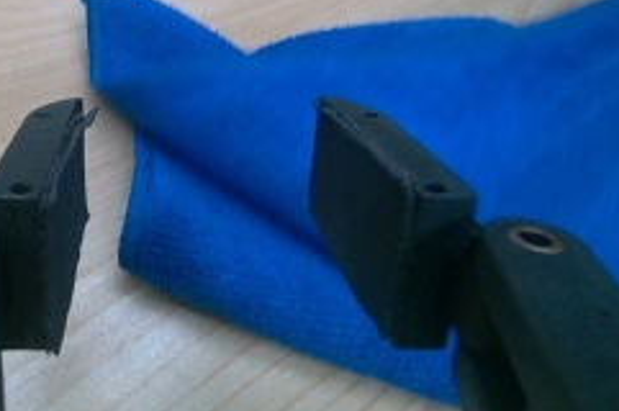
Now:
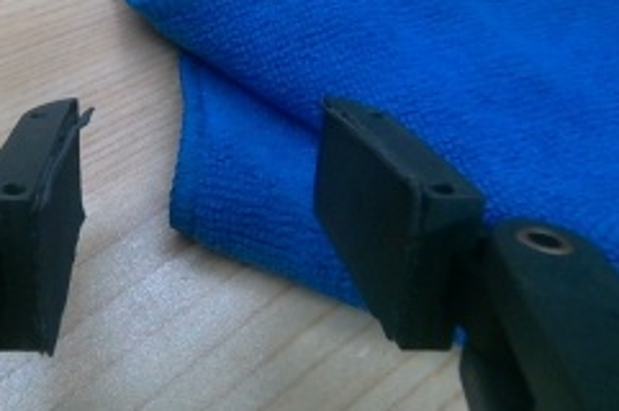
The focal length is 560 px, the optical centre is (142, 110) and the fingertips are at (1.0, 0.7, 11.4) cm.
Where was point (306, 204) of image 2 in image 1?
[233, 249]
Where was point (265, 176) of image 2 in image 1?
[199, 227]
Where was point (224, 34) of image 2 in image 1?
[176, 108]
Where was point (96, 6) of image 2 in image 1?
[70, 72]
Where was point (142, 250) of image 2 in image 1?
[103, 285]
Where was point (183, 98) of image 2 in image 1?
[136, 159]
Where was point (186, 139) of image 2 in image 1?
[135, 194]
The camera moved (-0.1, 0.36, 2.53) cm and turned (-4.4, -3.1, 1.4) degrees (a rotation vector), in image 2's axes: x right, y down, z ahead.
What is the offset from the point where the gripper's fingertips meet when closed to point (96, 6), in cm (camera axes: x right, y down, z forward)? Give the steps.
In image 1: (70, 72)
Lens distortion: small
Corrected for the turn = (70, 72) rotated by (4.4, 3.1, -1.4) degrees = (99, 30)
Parallax in y = 30 - 6 = 24 px
Pixels from centre = 30 - 110 = -80 px
Depth = (focal length * move down - pixels from centre * move ahead) / parallax = (560 * 0.36 - (-80) * 2.53) / 24 = (201.6 - (-202.4)) / 24 = 404 / 24 = 16.8 cm
Right of the camera = (x - centre x) * depth / focal length = (96 - 142) * 16.8 / 560 = -1.4 cm
Down from the camera = (y - centre y) * depth / focal length = (6 - 110) * 16.8 / 560 = -3.1 cm
Offset = (right, down, depth) - fingertips = (-1.4, -3.1, 16.8) - (1.0, 0.7, 11.4) = (-2.4, -3.8, 5.4) cm
Between the fingers? no
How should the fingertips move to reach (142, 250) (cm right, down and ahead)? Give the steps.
In image 1: (103, 285)
Lens distortion: small, but the shift is too small to rely on once the turn is undone
Depth: about 12.8 cm
Right of the camera = (x - centre x) * depth / focal length = (142 - 142) * 12.8 / 560 = 0.0 cm
Down from the camera = (y - centre y) * depth / focal length = (250 - 110) * 12.8 / 560 = 3.2 cm
Offset = (right, down, depth) - fingertips = (0.0, 3.2, 12.8) - (1.0, 0.7, 11.4) = (-1.0, 2.5, 1.4) cm
Between the fingers? no
